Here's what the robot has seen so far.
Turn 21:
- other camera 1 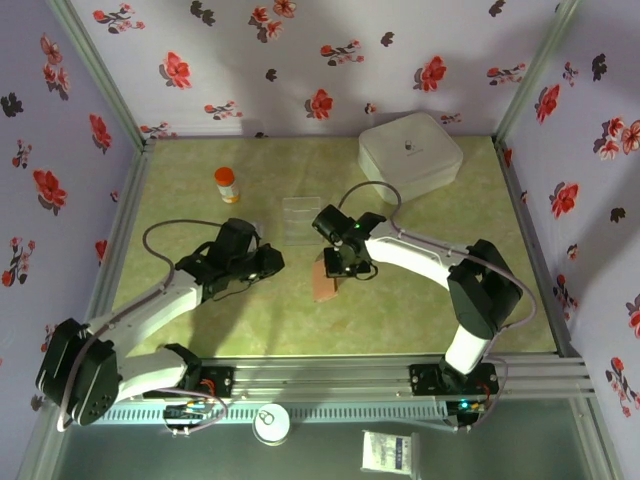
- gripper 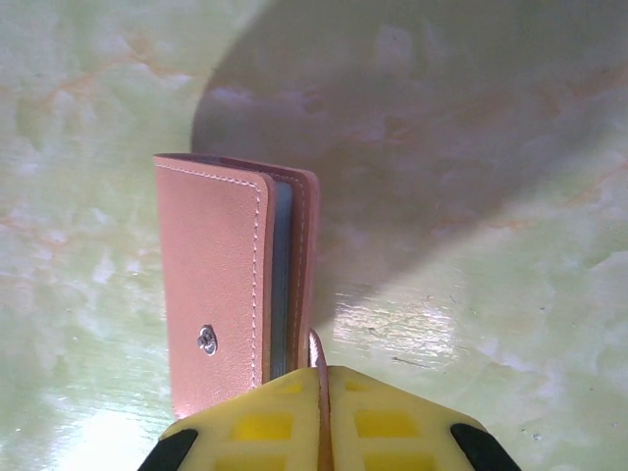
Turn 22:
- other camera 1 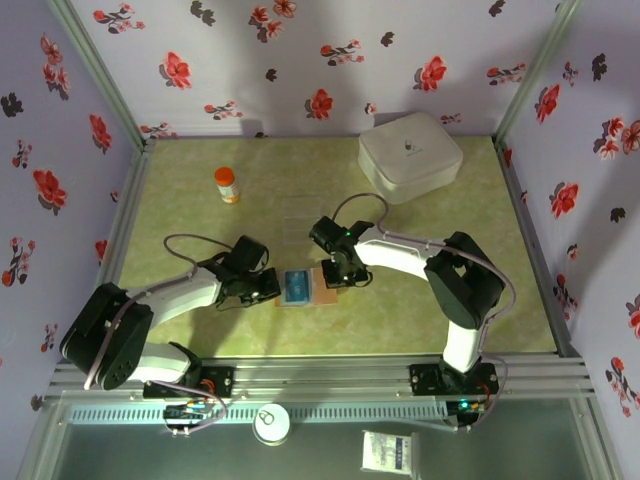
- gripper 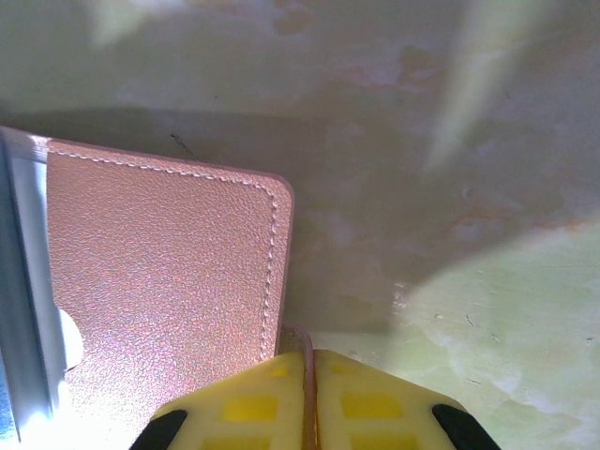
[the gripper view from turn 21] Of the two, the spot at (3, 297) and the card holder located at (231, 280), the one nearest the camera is the card holder located at (231, 280).
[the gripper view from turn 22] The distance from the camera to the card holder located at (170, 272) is 9cm.
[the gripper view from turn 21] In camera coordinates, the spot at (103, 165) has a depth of 15cm.
